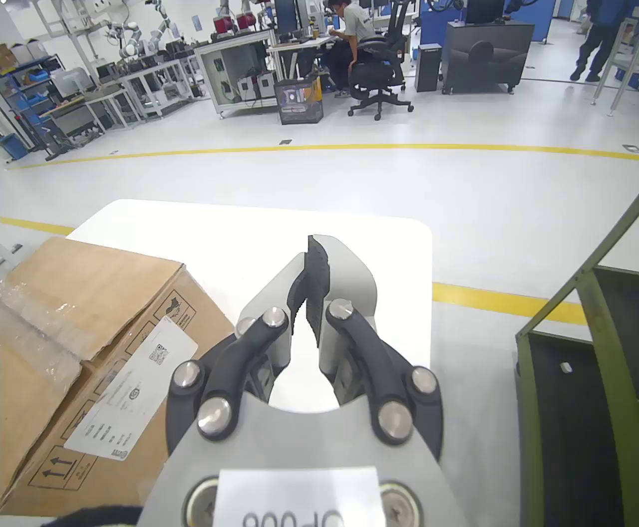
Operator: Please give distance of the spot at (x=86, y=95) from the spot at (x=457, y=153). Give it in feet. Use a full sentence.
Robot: The straight-line distance between the spot at (x=86, y=95) and the spot at (x=457, y=153) is 19.0 feet.
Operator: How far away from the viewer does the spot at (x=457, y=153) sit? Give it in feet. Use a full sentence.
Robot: The spot at (x=457, y=153) lies at roughly 5.9 feet from the camera.
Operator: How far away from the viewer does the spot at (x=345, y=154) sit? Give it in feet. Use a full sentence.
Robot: The camera's distance to the spot at (x=345, y=154) comes out to 6.8 feet.
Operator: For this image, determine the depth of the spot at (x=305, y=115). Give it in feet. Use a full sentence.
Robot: The camera is separated from the spot at (x=305, y=115) by 8.8 feet.
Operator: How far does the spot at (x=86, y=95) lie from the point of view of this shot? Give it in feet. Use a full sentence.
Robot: In this image, the depth of the spot at (x=86, y=95) is roughly 12.6 feet.
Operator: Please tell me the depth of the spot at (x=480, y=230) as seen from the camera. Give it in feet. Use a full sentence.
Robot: From the look of it, the spot at (x=480, y=230) is 4.1 feet from the camera.
